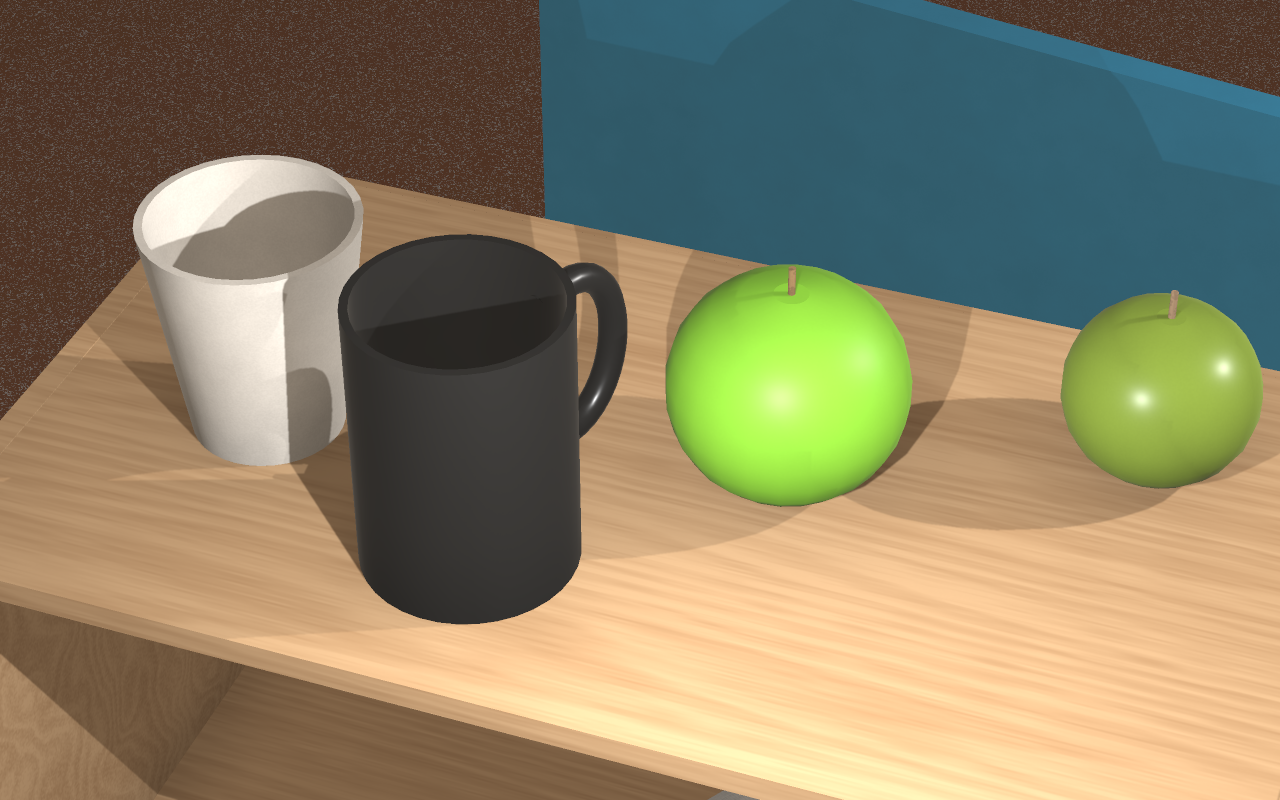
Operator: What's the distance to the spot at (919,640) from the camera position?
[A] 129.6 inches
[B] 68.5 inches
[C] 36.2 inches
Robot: [C] 36.2 inches
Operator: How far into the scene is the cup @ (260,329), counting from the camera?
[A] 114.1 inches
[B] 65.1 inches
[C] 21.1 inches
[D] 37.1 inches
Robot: [D] 37.1 inches
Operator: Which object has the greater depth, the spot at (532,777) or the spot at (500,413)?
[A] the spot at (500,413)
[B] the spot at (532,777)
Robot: [B] the spot at (532,777)
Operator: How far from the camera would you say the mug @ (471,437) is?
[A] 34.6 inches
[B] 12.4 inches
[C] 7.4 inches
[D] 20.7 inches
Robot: [A] 34.6 inches
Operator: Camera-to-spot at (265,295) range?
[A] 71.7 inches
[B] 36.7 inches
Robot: [B] 36.7 inches
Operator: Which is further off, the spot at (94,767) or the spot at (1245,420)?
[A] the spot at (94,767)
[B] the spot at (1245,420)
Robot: [A] the spot at (94,767)
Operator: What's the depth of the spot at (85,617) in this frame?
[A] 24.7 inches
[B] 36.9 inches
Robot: [B] 36.9 inches
